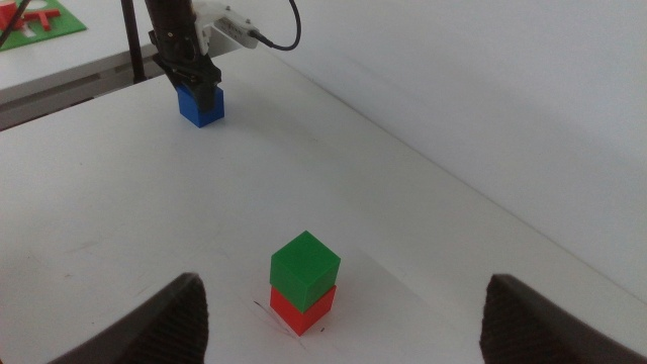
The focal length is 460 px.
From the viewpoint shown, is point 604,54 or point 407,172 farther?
point 407,172

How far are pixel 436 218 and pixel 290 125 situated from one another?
0.283 meters

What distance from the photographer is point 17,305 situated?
48.5cm

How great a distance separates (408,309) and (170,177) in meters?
0.369

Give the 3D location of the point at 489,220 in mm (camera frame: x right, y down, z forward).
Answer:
(251, 54, 666)

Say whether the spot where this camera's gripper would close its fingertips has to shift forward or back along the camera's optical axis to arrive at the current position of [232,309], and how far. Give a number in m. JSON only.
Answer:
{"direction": "forward", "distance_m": 0.395}

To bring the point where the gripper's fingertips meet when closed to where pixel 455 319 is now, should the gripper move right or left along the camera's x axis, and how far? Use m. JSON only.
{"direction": "right", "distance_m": 0.156}

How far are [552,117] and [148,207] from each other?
53.1 cm

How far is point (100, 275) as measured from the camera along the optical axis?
0.523m

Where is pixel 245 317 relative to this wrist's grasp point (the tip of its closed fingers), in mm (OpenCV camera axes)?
(-87, 117, 390)

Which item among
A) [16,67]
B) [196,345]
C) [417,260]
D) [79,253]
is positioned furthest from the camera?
[16,67]

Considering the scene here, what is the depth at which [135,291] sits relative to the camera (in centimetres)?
51.4

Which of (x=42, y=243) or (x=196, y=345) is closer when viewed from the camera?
(x=196, y=345)

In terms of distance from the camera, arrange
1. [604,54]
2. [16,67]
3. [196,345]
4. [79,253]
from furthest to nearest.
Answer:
[16,67]
[79,253]
[604,54]
[196,345]

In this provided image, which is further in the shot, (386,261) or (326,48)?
(326,48)

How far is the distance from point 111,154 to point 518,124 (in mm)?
570

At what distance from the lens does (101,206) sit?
1.951ft

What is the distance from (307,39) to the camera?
2.694 ft

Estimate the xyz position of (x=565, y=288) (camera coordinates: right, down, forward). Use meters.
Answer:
(0.322, 0.136, 0.595)

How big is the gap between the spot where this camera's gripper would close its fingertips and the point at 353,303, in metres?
0.436

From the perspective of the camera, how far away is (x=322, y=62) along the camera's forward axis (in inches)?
32.29

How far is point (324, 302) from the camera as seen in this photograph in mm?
492

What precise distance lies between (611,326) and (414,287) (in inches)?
9.62

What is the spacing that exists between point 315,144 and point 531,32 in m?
0.342

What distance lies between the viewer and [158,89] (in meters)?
0.796

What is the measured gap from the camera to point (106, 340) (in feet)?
0.266

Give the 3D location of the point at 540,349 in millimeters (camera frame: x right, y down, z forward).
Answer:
(45, 33, 92)
